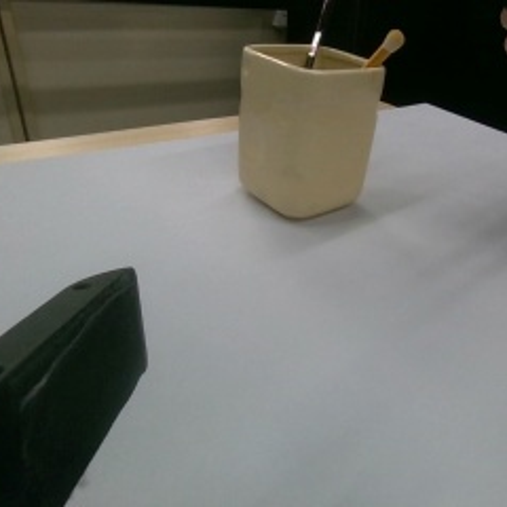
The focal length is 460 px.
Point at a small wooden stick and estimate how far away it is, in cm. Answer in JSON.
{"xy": [393, 41], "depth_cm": 31.4}
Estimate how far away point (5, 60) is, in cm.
121.9
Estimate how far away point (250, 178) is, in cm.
35.3
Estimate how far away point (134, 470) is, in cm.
17.3
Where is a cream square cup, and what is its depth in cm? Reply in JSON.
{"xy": [309, 108], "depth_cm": 29.4}
